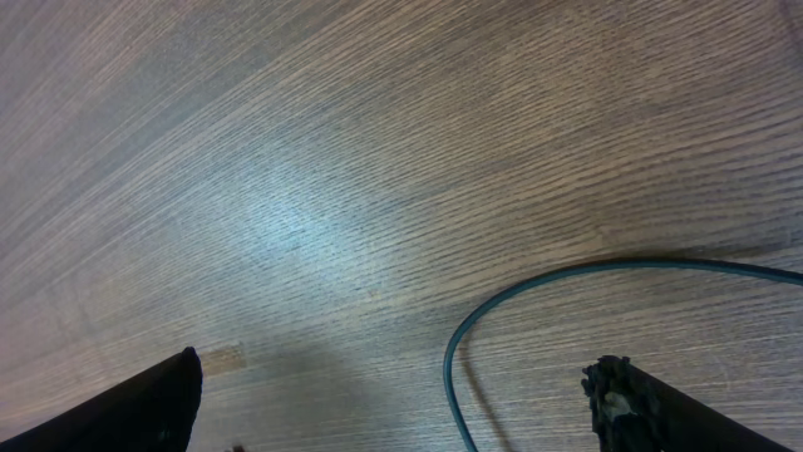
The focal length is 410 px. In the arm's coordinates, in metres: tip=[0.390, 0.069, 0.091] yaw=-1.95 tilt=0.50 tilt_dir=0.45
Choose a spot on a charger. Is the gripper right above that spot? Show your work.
Charger: at (494, 298)
Where the gripper would land: (480, 279)
Offset right in the picture ~ 0.006 m
Offset up in the picture ~ -0.008 m
Picture right, in the arm's axes = (cos(yaw), sin(yaw)) = (cos(-1.95), sin(-1.95)) = (-0.370, -0.929)
Picture up, in the arm's axes = (-sin(yaw), cos(yaw)) = (0.929, -0.370)
Move = offset right * picture right + offset up * picture up = 0.006 * (-0.370, -0.929) + (-0.008) * (0.929, -0.370) = (-0.010, -0.003) m
New position = tip + move = (0.390, 0.069) + (-0.010, -0.003) = (0.380, 0.066) m
Length of the move = sqrt((-0.010)**2 + (-0.003)**2) = 0.010 m
Lined up (within 0.02 m)? 0.010 < 0.02, so yes
